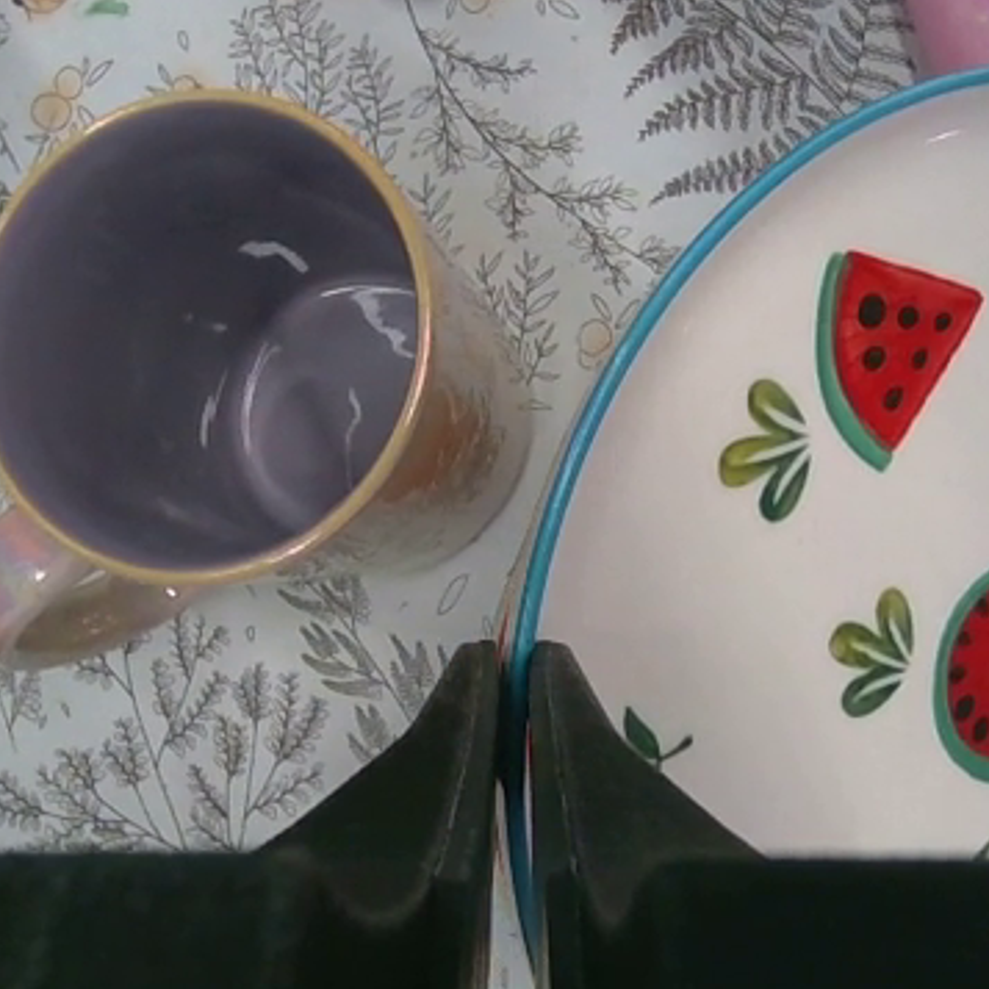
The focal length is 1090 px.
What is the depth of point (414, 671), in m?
0.297
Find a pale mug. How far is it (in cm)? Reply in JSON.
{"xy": [239, 378], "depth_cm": 29.3}
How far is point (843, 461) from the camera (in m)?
0.168
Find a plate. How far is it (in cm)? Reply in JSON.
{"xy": [973, 519], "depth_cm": 17.9}
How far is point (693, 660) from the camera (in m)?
0.159
